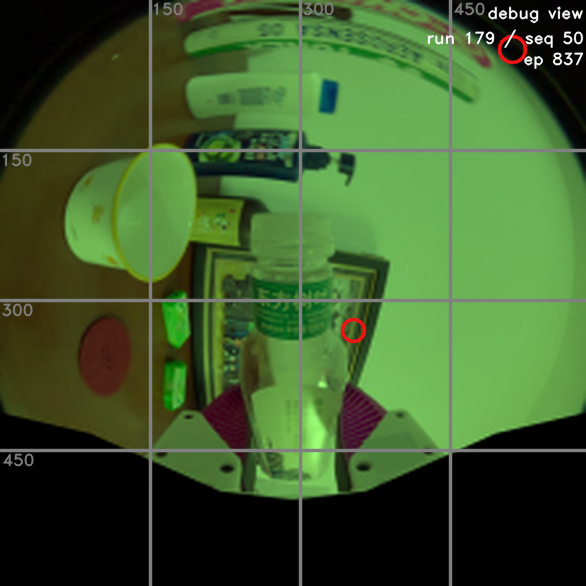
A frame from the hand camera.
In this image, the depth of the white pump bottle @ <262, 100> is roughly 8.2 inches.
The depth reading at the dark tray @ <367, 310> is 16.1 inches.
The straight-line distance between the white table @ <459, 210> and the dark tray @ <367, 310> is 13.0 inches.
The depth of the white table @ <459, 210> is 15.6 inches.
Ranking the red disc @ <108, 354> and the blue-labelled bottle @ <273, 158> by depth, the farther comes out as the blue-labelled bottle.
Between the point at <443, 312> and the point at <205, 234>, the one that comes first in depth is the point at <205, 234>.
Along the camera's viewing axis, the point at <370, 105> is 13.8 inches out.
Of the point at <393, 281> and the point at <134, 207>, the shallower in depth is the point at <134, 207>.
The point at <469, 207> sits 15.4 inches from the camera.
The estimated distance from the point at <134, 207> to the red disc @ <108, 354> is 6.4 inches.
